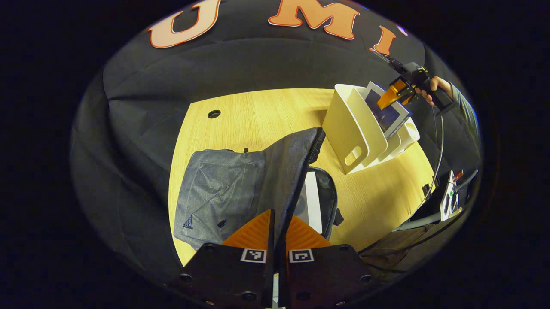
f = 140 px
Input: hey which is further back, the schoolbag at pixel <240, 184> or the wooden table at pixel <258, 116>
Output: The wooden table
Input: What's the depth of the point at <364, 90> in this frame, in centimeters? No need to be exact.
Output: ~34 centimeters
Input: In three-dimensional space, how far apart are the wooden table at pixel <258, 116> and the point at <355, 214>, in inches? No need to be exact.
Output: ~20 inches
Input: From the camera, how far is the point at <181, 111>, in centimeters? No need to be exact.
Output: ~53 centimeters
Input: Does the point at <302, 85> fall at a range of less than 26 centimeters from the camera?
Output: Nope
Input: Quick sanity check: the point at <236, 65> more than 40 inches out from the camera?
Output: Nope
